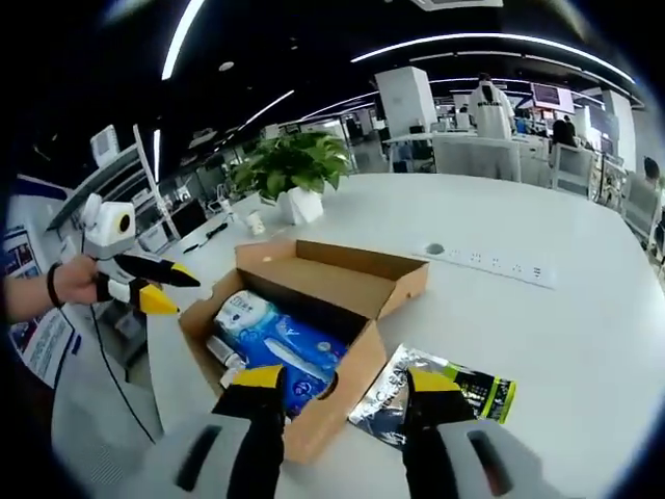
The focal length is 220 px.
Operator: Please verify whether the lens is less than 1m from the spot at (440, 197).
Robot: yes
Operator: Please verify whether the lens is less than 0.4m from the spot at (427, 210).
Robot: no
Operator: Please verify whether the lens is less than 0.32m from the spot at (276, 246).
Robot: no
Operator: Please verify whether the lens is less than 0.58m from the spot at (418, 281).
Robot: yes
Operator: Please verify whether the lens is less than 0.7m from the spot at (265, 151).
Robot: yes
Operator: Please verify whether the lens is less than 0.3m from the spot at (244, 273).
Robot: no
